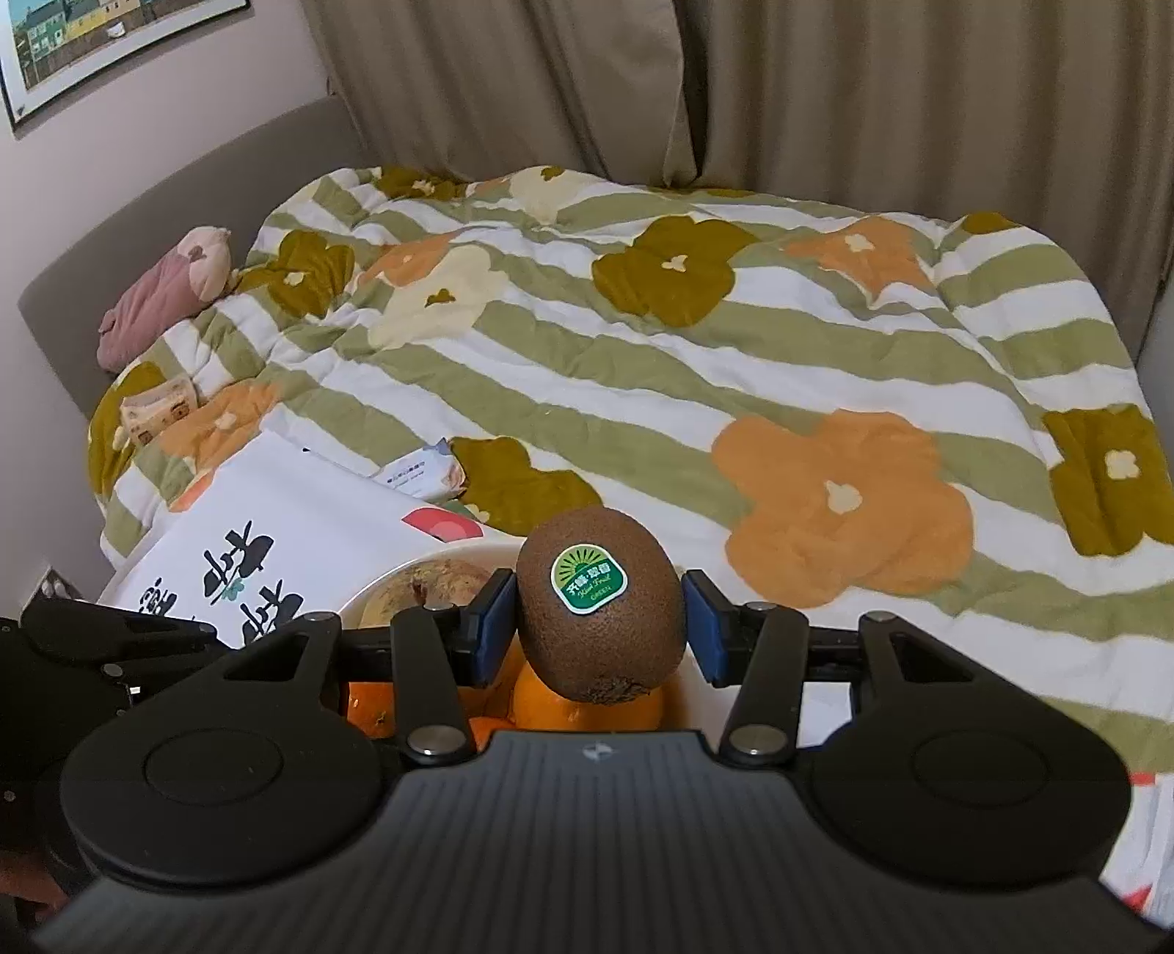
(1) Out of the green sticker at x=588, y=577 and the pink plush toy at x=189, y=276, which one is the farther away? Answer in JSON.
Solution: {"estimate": "pink plush toy"}
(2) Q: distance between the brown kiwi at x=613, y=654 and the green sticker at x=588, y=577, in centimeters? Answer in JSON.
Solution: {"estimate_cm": 1.9}
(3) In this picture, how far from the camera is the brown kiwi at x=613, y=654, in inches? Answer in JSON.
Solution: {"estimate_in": 4.8}
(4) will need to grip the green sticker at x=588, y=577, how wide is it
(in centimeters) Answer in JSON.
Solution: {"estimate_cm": 1.6}
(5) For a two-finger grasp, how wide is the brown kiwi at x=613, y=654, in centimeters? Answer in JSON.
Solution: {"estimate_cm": 3.9}
